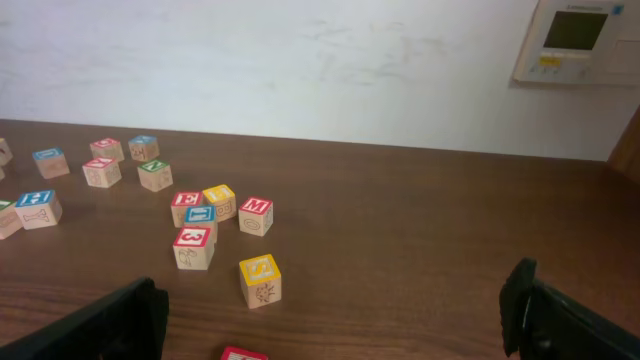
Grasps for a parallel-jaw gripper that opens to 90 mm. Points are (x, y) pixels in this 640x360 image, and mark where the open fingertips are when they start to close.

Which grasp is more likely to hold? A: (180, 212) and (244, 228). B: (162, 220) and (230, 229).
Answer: B

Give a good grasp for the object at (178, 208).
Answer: [[161, 223], [229, 231]]

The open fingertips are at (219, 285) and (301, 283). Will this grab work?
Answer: Yes

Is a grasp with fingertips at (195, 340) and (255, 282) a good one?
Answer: No

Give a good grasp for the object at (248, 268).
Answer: [[231, 296], [287, 280]]

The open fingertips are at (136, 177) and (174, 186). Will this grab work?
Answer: Yes

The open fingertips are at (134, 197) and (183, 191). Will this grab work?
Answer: No

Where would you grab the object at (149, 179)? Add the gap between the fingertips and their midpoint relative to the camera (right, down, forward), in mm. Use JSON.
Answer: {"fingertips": [[132, 184], [179, 176]], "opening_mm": 60, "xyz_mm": [-225, 2, 453]}

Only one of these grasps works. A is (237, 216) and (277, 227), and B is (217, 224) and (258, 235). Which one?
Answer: A

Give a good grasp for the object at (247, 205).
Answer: [[235, 234], [275, 211]]

